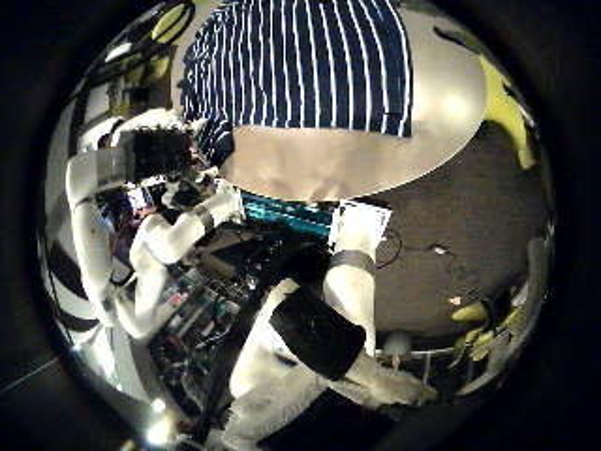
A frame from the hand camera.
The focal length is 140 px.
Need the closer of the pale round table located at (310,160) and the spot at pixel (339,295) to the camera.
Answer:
the spot at pixel (339,295)
